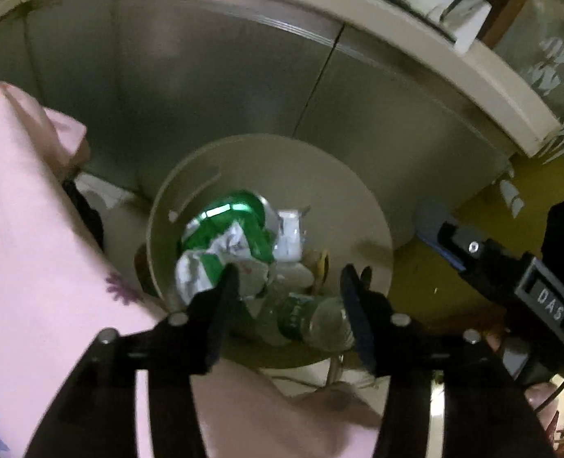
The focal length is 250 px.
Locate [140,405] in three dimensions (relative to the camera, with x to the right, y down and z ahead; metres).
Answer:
(-0.081, 0.102, 0.101)

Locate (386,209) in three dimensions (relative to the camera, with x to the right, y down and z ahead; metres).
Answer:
(0.215, -0.038, 0.489)

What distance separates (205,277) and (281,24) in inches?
11.83

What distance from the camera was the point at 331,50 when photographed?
0.26 m

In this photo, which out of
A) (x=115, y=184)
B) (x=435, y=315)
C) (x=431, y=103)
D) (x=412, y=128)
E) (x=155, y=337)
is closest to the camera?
(x=155, y=337)

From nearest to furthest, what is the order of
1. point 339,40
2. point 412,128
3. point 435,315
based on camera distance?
point 339,40
point 412,128
point 435,315

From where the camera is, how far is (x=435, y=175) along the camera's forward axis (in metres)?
0.38

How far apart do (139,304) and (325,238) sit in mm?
212

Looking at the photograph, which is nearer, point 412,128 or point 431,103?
point 431,103

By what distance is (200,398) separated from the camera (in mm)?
110

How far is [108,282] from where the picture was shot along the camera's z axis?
116 millimetres

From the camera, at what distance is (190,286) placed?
6.71 inches

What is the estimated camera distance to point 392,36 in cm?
21.1

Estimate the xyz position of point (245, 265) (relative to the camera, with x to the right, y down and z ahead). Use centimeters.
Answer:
(-2.9, 3.0, 20.3)

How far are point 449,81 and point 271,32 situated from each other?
0.24 m

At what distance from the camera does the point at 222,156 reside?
0.24m

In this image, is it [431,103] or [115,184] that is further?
[115,184]

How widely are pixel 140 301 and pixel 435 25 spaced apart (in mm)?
458

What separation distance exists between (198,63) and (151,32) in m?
0.10

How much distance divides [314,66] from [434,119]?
0.19m

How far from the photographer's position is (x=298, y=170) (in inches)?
10.31

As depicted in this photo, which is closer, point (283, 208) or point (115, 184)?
point (283, 208)

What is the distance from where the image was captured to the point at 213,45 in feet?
0.91
